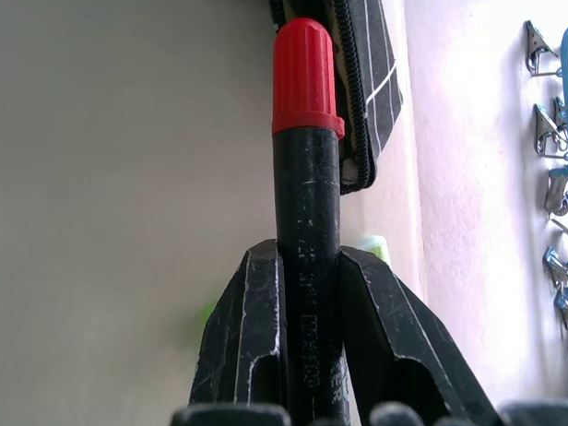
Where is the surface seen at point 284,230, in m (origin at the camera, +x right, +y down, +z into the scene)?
(0.000, 0.004, 0.087)

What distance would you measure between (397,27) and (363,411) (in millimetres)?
209

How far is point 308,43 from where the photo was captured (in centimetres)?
9.2

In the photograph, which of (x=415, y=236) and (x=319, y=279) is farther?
(x=415, y=236)

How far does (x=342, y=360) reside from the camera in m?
0.08

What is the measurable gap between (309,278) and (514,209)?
25.9 centimetres

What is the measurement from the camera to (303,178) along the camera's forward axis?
0.09m

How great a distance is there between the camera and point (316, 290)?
0.08 m

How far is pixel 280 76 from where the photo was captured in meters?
0.09

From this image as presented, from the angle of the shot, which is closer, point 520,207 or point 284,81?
point 284,81

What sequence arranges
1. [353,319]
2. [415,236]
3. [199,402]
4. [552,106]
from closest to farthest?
[199,402] → [353,319] → [415,236] → [552,106]

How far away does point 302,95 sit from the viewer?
8.9cm

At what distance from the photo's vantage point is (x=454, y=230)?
0.762 feet

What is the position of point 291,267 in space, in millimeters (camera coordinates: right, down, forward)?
(2, 13, 84)

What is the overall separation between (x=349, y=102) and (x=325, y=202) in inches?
1.83

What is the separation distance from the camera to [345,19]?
0.11m

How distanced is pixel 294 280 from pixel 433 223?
0.16 m

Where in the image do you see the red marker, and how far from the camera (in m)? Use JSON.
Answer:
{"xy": [305, 131], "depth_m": 0.088}
